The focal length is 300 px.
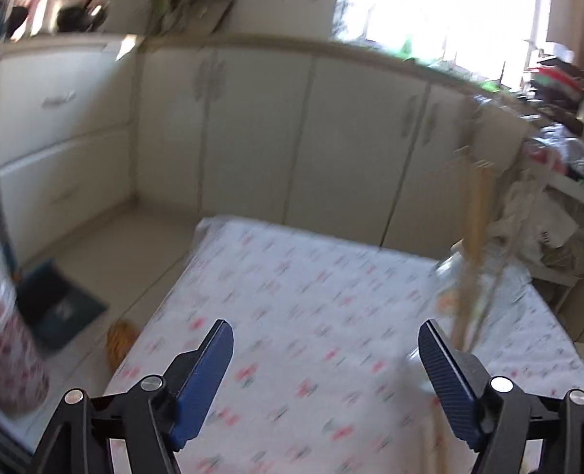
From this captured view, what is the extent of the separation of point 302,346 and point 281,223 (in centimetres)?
90.2

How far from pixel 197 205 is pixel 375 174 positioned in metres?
0.722

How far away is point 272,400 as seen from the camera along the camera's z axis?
7.55 inches

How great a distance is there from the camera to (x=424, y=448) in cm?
16.0

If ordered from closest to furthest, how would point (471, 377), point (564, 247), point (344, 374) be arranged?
point (471, 377) < point (344, 374) < point (564, 247)

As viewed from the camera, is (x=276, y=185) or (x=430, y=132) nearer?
(x=430, y=132)

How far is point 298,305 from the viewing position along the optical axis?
0.289m

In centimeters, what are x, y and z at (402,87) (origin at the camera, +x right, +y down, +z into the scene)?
(33.4, -47.3, 79.9)

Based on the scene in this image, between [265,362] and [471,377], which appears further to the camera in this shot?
[265,362]

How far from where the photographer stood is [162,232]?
3.747 feet

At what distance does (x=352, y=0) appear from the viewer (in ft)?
3.813

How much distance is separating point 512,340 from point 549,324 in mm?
106

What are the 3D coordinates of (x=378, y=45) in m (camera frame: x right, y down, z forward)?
(0.408, -0.975, 1.225)

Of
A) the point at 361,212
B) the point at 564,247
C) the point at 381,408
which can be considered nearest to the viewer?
the point at 381,408

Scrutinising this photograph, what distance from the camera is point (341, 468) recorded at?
0.147 m

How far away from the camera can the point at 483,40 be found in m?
1.059

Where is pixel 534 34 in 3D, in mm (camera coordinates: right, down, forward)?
(1279, -1152, 911)

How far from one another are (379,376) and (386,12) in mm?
1635

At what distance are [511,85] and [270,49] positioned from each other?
1.262 metres

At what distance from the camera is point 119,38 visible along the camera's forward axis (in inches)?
31.11

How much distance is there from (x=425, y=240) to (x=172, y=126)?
1068 mm

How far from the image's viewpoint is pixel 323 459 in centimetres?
15.3
